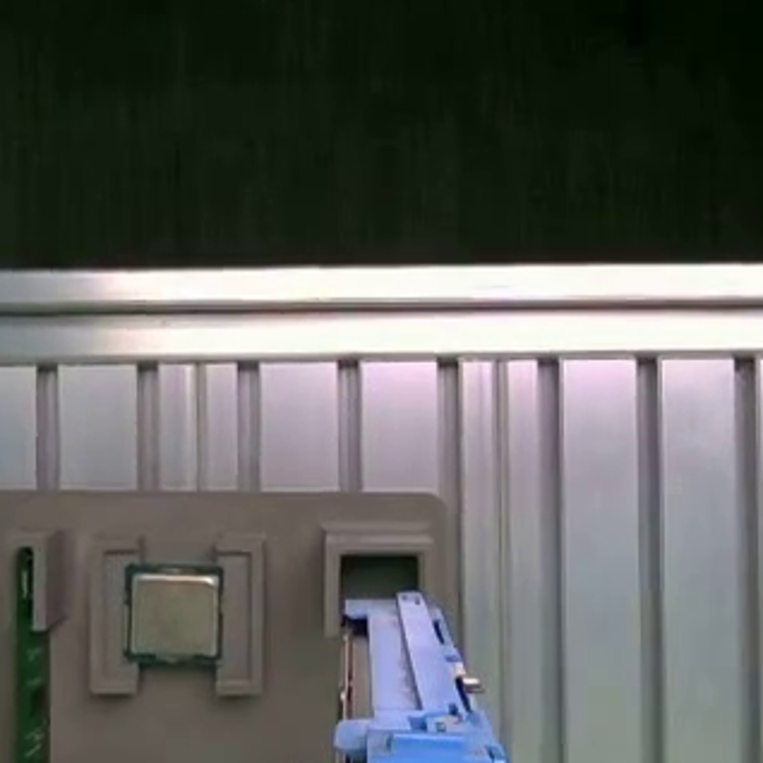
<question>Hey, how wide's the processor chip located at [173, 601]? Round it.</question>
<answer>Approximately 3 centimeters.</answer>
